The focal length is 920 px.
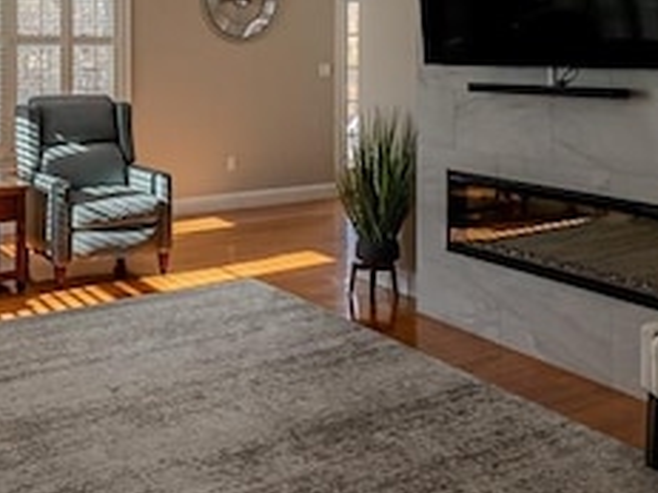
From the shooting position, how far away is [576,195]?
13.3 feet

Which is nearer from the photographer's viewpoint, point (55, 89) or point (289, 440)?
point (289, 440)

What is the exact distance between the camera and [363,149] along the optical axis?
16.6 ft

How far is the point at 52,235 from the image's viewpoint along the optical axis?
5404 millimetres

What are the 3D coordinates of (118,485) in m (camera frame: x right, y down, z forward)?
(-0.67, 0.75, 2.96)

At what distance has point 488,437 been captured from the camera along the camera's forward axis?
342 cm

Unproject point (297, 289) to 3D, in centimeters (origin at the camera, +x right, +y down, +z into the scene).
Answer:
(-19, 23, 537)

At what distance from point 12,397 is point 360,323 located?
5.93 ft

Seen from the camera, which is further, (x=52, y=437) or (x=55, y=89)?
(x=55, y=89)

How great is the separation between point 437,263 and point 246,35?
374 centimetres

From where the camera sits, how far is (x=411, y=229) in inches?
204

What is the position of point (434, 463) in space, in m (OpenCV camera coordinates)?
(0.34, 0.70, 3.20)

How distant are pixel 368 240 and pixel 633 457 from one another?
203 cm

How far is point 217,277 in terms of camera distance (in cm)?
562

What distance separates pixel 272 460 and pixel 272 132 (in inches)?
206

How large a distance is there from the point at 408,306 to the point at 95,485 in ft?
8.13

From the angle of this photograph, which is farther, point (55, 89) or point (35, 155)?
point (55, 89)

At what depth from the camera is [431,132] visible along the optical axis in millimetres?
4742

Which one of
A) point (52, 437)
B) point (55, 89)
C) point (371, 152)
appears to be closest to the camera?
point (52, 437)

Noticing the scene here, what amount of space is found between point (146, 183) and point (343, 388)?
2.47m

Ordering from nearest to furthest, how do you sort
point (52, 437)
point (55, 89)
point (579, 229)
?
point (52, 437)
point (579, 229)
point (55, 89)

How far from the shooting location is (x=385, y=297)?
17.2 ft

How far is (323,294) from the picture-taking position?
5257 millimetres
